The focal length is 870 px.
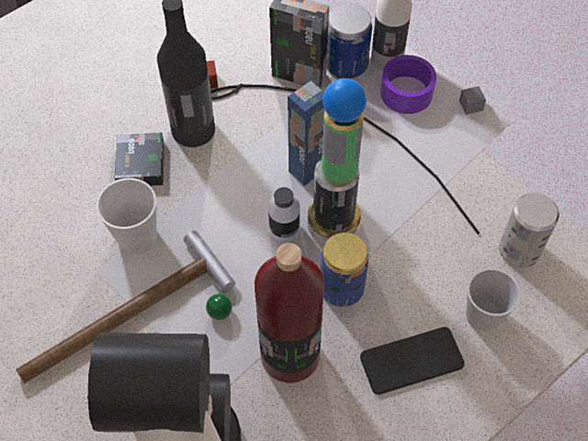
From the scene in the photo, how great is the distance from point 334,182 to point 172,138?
0.371 m

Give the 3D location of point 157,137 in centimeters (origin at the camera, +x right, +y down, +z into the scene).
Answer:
(-22.9, -13.9, 146.6)

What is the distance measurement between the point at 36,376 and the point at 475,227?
71.1cm

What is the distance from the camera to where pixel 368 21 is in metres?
1.481

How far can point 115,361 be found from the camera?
81.0 cm

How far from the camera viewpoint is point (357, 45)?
148.8 centimetres

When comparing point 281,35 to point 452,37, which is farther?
point 452,37

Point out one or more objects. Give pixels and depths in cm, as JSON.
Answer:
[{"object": "ball", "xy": [344, 100], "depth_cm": 110.7}, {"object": "box", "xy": [141, 157], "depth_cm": 144.5}]

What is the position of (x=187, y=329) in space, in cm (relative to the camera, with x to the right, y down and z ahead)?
(-16.0, 16.4, 131.6)

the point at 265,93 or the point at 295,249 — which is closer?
the point at 295,249

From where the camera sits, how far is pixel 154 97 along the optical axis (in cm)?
154.5

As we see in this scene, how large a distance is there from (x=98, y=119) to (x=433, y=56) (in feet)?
4.233

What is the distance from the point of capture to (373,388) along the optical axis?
4.136 feet

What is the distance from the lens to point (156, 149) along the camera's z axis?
4.767ft

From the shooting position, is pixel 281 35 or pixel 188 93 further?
pixel 281 35

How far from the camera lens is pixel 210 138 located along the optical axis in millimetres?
1495

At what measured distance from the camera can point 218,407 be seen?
1074 mm

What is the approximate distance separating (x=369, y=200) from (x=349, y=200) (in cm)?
14.5
